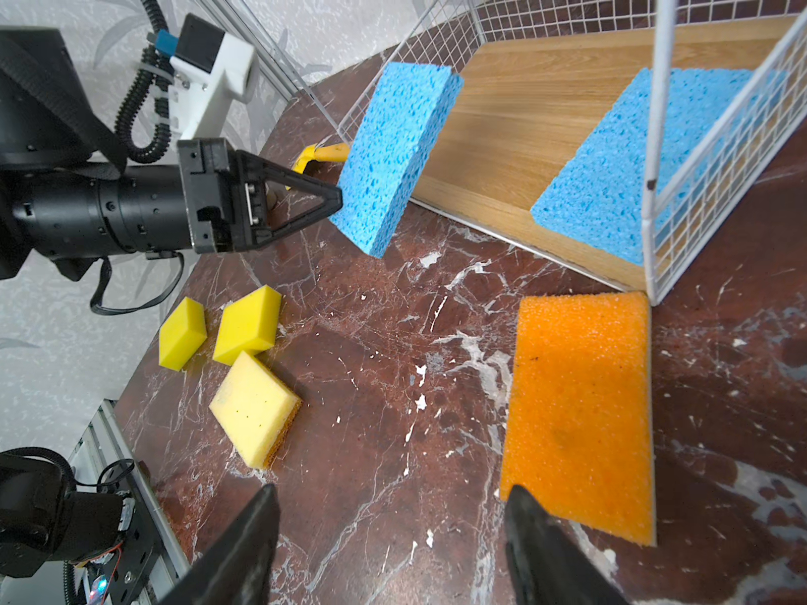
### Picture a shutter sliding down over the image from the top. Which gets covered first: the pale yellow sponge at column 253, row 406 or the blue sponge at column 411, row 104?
the blue sponge

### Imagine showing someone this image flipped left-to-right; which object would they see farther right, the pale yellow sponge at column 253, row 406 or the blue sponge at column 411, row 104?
the pale yellow sponge

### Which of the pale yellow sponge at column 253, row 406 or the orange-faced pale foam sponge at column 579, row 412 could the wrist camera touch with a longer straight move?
the pale yellow sponge

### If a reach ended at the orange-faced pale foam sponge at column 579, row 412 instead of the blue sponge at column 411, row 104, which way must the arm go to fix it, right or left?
left

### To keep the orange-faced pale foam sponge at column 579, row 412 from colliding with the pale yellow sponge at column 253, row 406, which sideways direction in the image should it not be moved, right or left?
left

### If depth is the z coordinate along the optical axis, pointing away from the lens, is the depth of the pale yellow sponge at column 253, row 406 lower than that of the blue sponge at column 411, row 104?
no

